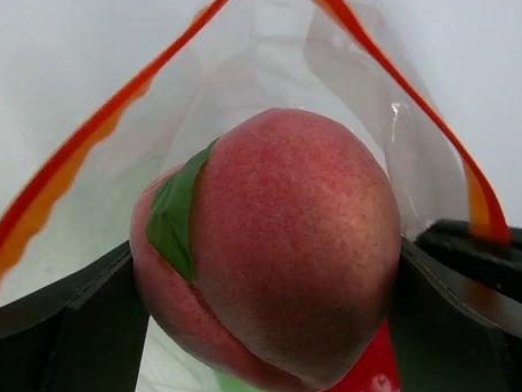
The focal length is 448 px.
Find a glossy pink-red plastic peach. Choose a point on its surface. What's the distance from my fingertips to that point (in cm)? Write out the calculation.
Where the fingertips would meet: at (266, 245), depth ≈ 14.9 cm
Glossy pink-red plastic peach: at (281, 234), depth ≈ 9.8 cm
Forward = object depth - fingertip depth = 9.8 - 14.9 = -5.1 cm
Right of the fingertips ≈ 0.3 cm
Down from the fingertips ≈ -0.9 cm
Total distance = √(forward² + right² + down²) = √((-5.1)² + 0.3² + (-0.9)²) = 5.2 cm
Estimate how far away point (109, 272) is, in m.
0.108
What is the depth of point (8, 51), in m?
0.243
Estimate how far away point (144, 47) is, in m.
0.265
